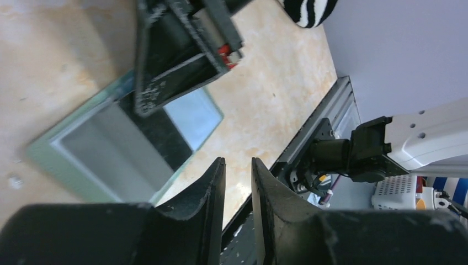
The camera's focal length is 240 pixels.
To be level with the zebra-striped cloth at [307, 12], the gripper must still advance 0.37 meters.
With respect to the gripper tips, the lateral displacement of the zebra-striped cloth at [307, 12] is 0.13 meters right.
